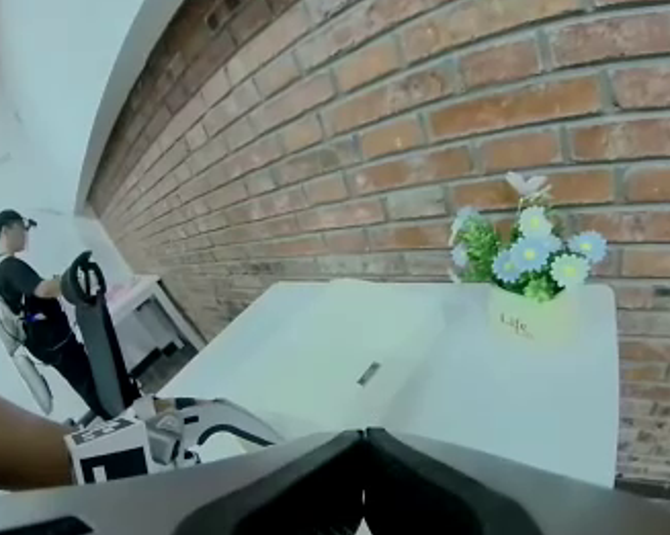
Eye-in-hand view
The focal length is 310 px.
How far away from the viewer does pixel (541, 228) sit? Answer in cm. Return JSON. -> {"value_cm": 29.2}
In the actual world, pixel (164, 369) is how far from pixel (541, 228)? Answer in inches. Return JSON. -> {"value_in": 112.1}
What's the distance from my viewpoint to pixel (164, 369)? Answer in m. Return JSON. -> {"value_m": 2.412}
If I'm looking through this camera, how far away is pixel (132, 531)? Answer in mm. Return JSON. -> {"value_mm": 42}
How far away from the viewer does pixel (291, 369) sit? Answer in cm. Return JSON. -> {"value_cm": 53.6}
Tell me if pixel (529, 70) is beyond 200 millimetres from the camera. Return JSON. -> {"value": true}
